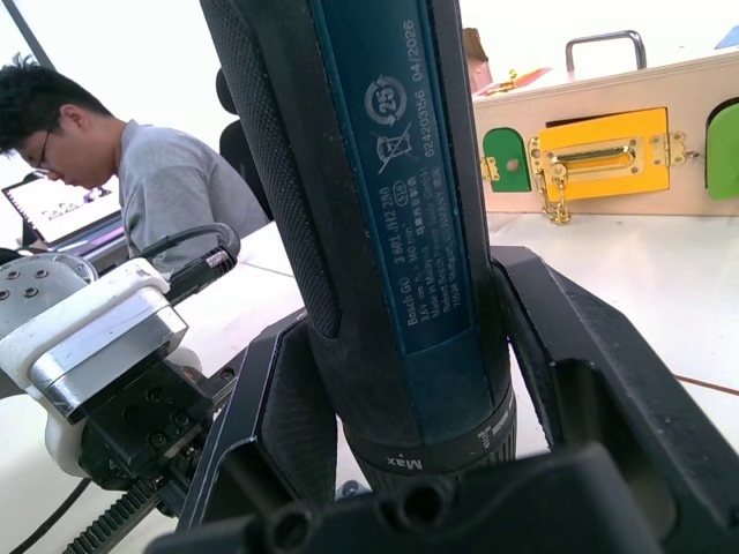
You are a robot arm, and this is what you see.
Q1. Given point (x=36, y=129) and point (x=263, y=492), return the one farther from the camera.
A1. point (x=36, y=129)

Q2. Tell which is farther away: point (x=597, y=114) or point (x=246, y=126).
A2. point (x=597, y=114)

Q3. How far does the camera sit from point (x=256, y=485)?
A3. around 62 mm

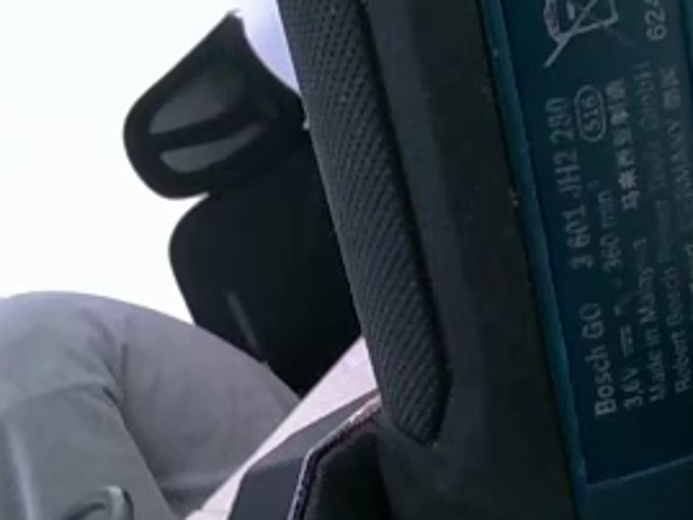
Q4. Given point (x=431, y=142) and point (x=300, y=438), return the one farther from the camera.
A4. point (x=300, y=438)

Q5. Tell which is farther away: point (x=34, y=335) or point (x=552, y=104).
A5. point (x=34, y=335)

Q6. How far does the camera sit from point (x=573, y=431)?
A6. around 67 mm

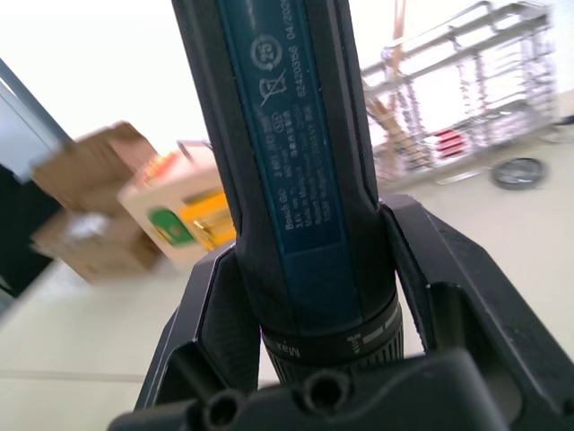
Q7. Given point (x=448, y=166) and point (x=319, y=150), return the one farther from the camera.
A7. point (x=448, y=166)

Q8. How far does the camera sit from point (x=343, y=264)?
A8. around 73 mm

